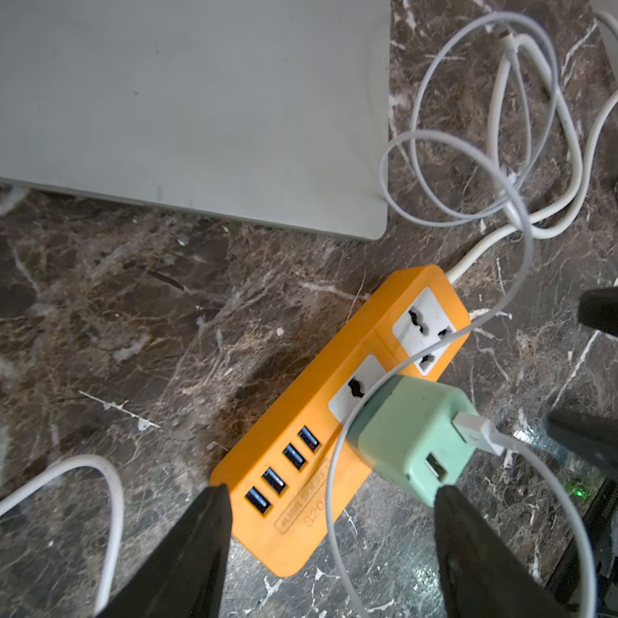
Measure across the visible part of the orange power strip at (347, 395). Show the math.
Physical size ≈ 15.7 cm
Endpoints: (241, 542), (440, 269)
Size in the image = √((440 − 241)² + (542 − 269)²) = 338 px
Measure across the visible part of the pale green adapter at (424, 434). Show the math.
Physical size ≈ 4.8 cm
Endpoints: (368, 401), (468, 461)
Size in the image = √((468 − 368)² + (461 − 401)²) = 117 px
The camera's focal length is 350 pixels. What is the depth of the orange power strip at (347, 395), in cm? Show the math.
Depth = focal length × physical size / size in the image = 350 × 15.7 / 338 = 16.3 cm
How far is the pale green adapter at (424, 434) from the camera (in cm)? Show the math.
Depth = focal length × physical size / size in the image = 350 × 4.8 / 117 = 14.4 cm
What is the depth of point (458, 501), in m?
0.085
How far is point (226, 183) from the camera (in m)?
0.161
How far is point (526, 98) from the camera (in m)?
0.280
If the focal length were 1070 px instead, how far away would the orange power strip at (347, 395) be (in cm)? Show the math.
Depth = focal length × physical size / size in the image = 1070 × 15.7 / 338 = 49.7 cm
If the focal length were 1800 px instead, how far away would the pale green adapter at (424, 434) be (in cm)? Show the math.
Depth = focal length × physical size / size in the image = 1800 × 4.8 / 117 = 73.8 cm
